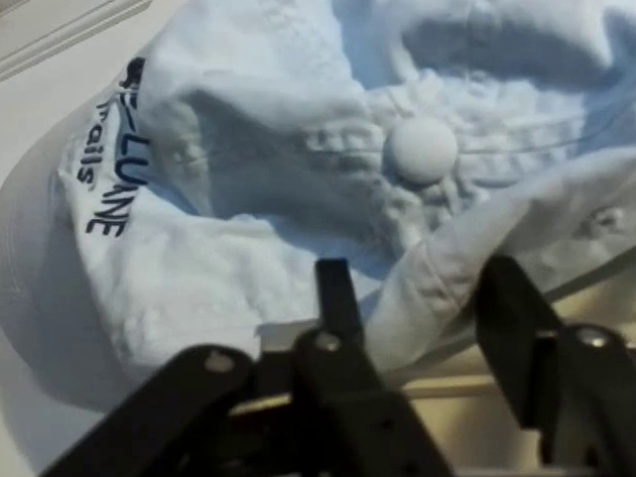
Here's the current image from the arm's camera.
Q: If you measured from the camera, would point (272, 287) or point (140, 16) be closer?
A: Point (272, 287).
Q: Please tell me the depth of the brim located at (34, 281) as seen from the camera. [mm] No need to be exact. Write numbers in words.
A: Two hundred forty-eight millimetres.
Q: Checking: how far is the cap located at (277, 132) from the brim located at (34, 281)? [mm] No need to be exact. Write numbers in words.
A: One hundred fourteen millimetres.
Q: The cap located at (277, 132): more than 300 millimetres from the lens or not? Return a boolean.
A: False
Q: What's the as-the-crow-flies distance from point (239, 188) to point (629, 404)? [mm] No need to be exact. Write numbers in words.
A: One hundred twenty-one millimetres.
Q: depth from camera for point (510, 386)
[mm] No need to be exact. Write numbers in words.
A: One hundred fifty-one millimetres.
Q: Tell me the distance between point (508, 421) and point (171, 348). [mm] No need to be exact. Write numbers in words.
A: Ninety millimetres.
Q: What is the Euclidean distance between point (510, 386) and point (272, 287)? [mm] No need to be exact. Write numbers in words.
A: Sixty-three millimetres.
